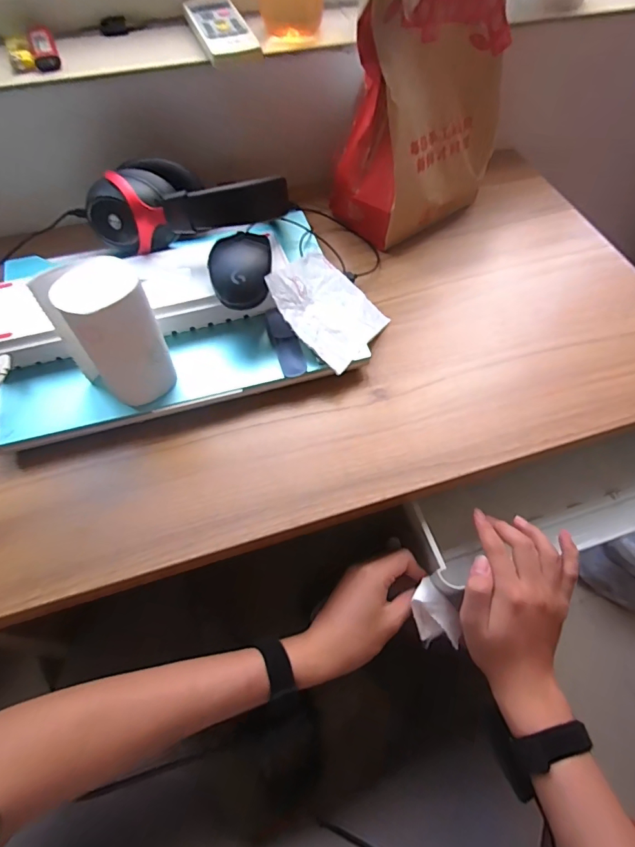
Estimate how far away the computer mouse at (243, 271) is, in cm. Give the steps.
Endpoints: (239, 231), (239, 311)
Actual span ≈ 7.8 cm
Apparent span = 311 - 231 = 80 px
Focal length ≈ 460 px
Distance = focal length * actual span / apparent span = 460 * 7.8 / 80 = 44.9 cm
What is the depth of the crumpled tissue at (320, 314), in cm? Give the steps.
Endpoints: (277, 264), (371, 356)
Actual span ≈ 13.7 cm
Apparent span = sqrt((371 - 277)^2 + (356 - 264)^2) = 132 px
Distance = focal length * actual span / apparent span = 460 * 13.7 / 132 = 47.7 cm
